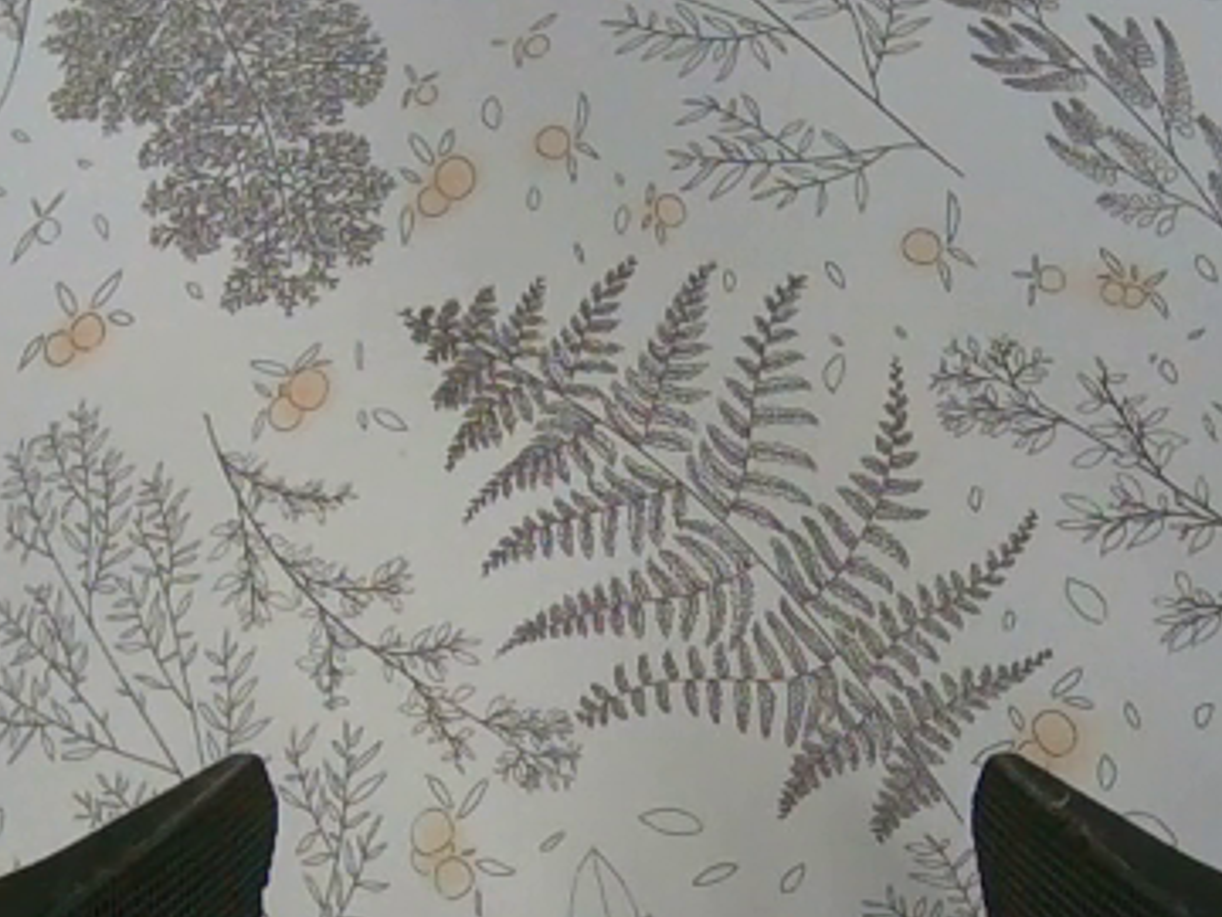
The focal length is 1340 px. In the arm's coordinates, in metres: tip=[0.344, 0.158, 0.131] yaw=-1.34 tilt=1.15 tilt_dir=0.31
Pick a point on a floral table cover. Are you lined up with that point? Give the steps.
Floral table cover: pixel (643, 327)
Spot straight below the gripper: (732, 872)
Offset right in the picture ≈ -0.018 m
Offset up in the picture ≈ 0.116 m
Picture right, in the arm's axes = (cos(yaw), sin(yaw)) = (cos(-1.34), sin(-1.34)) = (0.229, -0.973)
Picture up, in the arm's axes = (-sin(yaw), cos(yaw)) = (0.973, 0.229)
Move = offset right × picture right + offset up × picture up = -0.018 × (0.229, -0.973) + 0.116 × (0.973, 0.229) = (0.109, 0.044) m
Goal = tip + move = (0.344, 0.158) + (0.109, 0.044) = (0.453, 0.202) m
Distance to move = √(0.109² + 0.044²) = 0.118 m
Lined up (within 0.02 m)? 0.118 ≥ 0.02, so no
